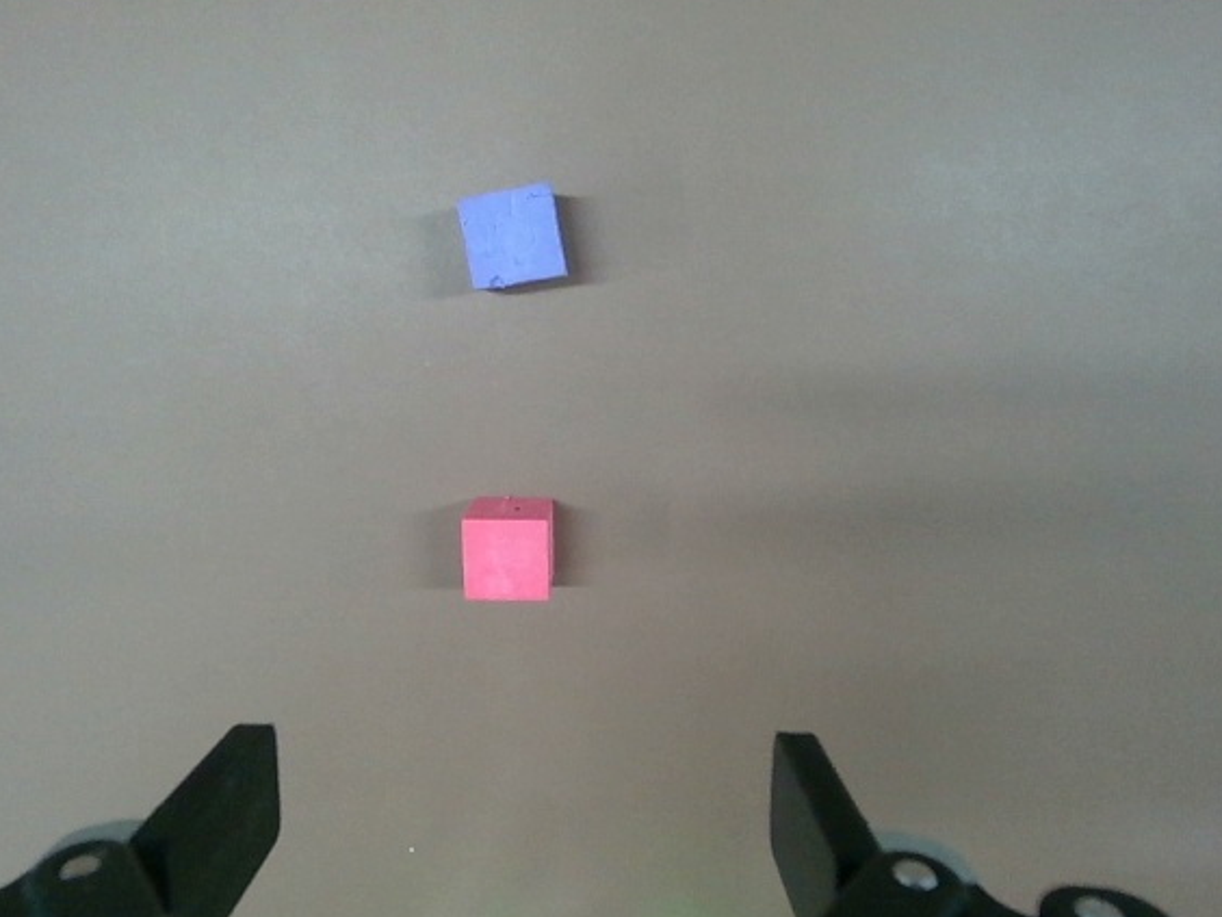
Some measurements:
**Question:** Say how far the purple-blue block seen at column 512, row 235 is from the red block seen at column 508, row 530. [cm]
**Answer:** 19.8 centimeters.

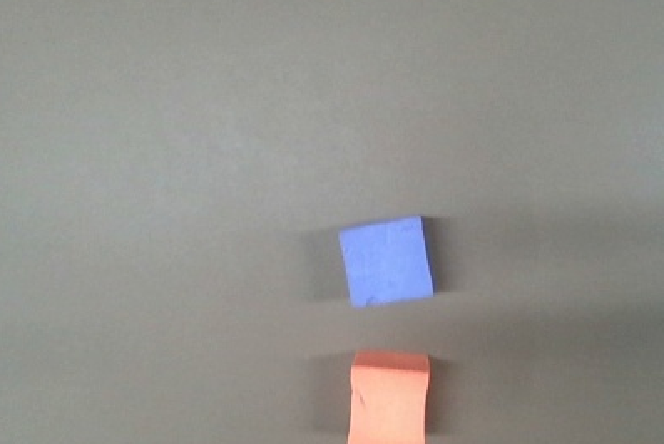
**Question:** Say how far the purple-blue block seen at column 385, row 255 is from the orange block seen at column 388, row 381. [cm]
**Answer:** 9.6 centimeters.

